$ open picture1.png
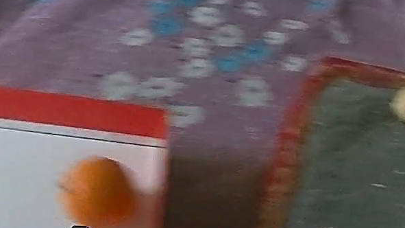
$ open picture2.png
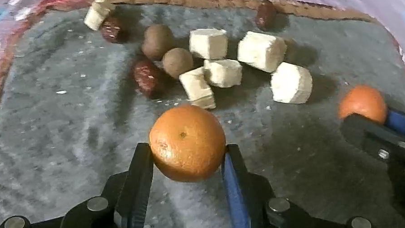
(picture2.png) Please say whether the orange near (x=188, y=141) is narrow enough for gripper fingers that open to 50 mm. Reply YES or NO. YES
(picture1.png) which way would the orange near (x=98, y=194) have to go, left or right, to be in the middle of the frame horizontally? Right
